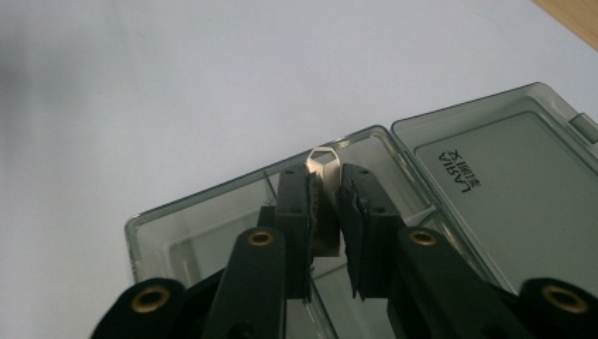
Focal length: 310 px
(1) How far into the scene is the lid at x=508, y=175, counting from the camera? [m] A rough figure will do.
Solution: 0.19 m or so.
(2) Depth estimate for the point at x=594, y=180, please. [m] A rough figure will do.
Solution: I'd say 0.19 m.
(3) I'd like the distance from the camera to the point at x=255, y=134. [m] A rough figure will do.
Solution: The camera is 0.20 m from the point at x=255, y=134.
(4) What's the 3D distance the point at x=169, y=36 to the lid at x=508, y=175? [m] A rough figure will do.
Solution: Close to 0.26 m.
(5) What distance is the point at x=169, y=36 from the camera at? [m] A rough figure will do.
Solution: Its depth is about 0.25 m.
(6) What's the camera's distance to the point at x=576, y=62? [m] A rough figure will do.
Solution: It's roughly 0.24 m from the lens.
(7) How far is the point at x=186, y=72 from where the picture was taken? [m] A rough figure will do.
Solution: It's 0.23 m away.
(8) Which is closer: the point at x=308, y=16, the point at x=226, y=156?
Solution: The point at x=226, y=156 is in front.
